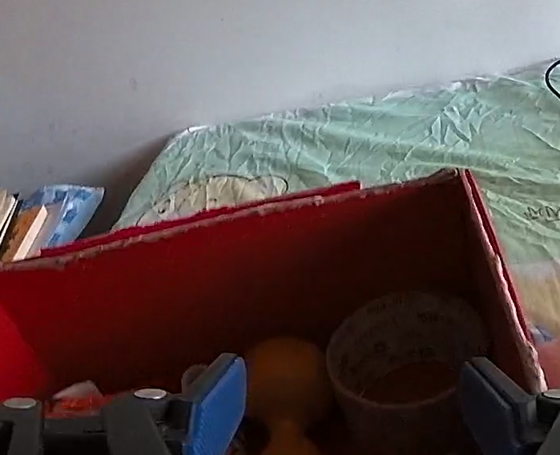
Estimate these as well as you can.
Pixel x=35, y=153 or pixel x=373, y=359: which one is farther away from the camera? -> pixel x=35, y=153
If I'm looking through this camera, how far away is pixel x=438, y=118 (millimetres)? -> 571
What depth does the camera see pixel x=545, y=52 at (millimetres)? -> 583
Who's closer to the camera, pixel x=411, y=258 or pixel x=28, y=215? -> pixel x=411, y=258
From where this photo was taken, how far away is pixel x=280, y=203 (millimetres)? -> 288
How much is the distance from pixel x=545, y=52 to pixel x=373, y=359 (millimetres)? -> 438
Pixel x=438, y=118 to pixel x=35, y=153, how far (millimetres)? -> 539
What's the spatial distance between pixel x=280, y=203 and pixel x=28, y=215 (millimetres)? -> 475
